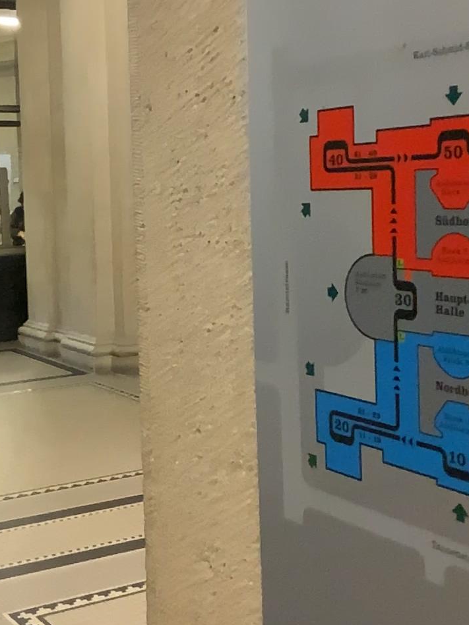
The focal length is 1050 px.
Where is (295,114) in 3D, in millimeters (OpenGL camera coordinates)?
(42, 137, -728)

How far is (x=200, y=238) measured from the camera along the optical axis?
0.87 meters

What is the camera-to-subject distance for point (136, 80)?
92 cm

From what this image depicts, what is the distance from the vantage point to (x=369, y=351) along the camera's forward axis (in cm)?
69

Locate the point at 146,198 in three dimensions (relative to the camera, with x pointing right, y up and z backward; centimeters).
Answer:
(-8, 10, -92)

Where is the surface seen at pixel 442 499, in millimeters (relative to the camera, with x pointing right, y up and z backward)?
(123, -110, -646)

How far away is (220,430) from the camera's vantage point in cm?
87

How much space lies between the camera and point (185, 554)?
3.08 ft

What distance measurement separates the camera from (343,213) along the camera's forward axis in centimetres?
70

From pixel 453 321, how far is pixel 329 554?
8.3 inches

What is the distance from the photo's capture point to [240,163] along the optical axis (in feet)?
2.63

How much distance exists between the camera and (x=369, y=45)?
66 centimetres

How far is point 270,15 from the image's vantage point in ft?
2.43
